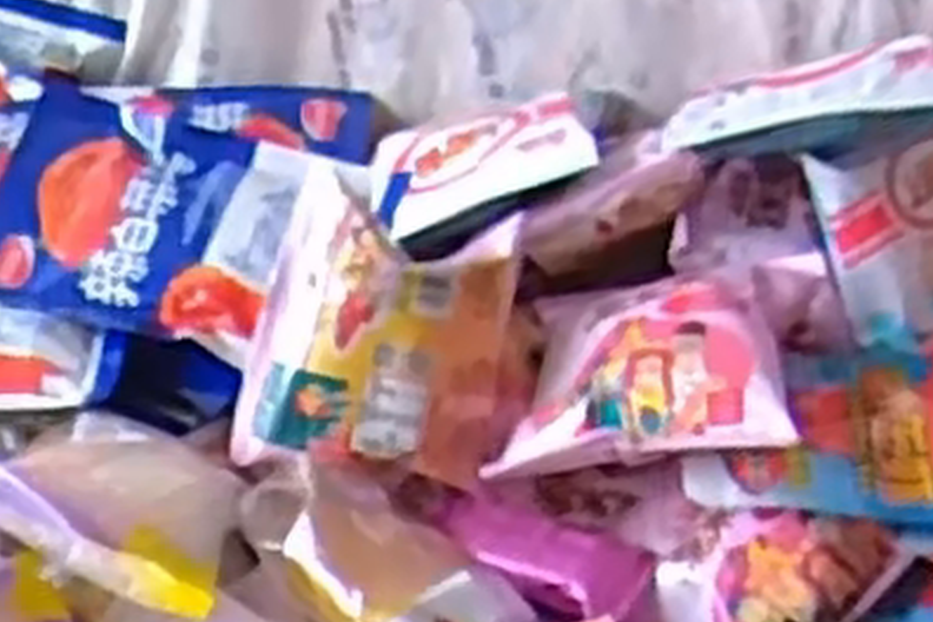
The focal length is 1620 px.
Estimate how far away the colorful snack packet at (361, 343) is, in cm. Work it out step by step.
Edge pixels: (346, 167), (346, 458)
Real size ~ 11.8 cm
Size in pixels = 458 - 167 = 291 px
Distance = focal length * real size / size in pixels = 1620 * 11.8 / 291 = 65.7 cm
